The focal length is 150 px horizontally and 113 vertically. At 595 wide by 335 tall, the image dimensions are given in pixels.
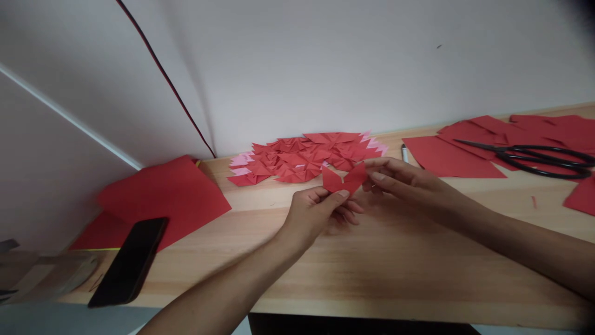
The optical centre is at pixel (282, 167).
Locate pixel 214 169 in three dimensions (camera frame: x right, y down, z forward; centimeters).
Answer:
(-19.6, 0.7, 42.6)

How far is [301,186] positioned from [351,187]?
0.12 m

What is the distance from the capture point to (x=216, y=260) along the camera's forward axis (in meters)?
0.24

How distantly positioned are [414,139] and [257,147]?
0.38m

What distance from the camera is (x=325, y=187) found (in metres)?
0.22

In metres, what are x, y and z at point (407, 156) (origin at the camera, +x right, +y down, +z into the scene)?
(0.261, -0.032, 0.308)

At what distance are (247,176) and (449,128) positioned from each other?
49.0 cm

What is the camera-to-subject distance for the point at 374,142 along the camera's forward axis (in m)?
0.35

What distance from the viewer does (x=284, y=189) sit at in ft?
1.04

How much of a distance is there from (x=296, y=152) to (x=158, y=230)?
0.37m

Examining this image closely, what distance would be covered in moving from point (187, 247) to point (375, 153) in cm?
44.7

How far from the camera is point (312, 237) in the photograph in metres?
0.18

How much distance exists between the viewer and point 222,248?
0.26 m

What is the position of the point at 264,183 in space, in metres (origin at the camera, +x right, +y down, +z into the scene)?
(-0.041, 0.048, 0.340)

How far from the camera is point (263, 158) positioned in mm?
372

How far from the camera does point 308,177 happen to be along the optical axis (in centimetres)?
31.5

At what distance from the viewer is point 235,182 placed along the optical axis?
358 millimetres

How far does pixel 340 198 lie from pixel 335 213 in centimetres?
4.6
